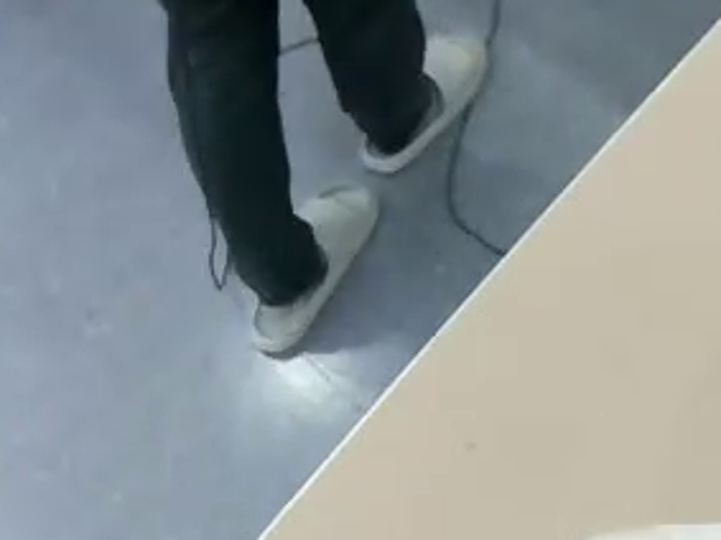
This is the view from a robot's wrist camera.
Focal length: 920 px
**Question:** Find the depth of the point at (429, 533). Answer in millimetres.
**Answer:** 383 millimetres

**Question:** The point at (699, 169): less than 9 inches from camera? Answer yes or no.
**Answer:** No

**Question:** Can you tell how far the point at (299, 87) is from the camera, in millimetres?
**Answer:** 1644 millimetres

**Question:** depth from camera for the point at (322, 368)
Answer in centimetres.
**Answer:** 143.6 centimetres

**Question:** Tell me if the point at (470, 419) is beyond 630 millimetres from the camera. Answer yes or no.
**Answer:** No

